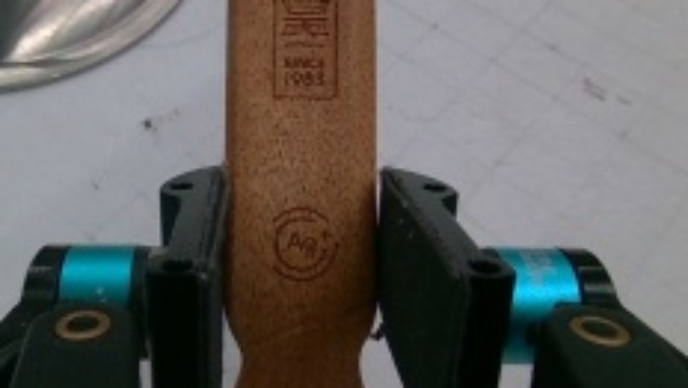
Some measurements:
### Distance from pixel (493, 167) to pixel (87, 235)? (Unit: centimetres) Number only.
12.4

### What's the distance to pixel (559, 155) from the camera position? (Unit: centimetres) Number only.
21.2

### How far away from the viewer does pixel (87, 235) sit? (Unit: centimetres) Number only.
17.6

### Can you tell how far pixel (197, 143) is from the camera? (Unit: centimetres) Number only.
19.8

